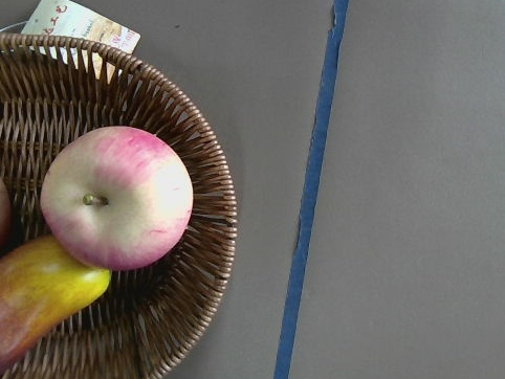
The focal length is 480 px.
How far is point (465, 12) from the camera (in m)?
0.334
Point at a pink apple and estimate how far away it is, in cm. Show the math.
Location: (117, 195)
Edges: (67, 147), (169, 249)
Size in the image = sqrt((169 - 67)^2 + (249 - 147)^2) = 144 px
True size: about 7.9 cm
Distance from the camera = focal length * true size / size in the image = 480 * 7.9 / 144 = 26.3 cm
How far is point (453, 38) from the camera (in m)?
0.334
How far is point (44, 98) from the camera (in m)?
0.322
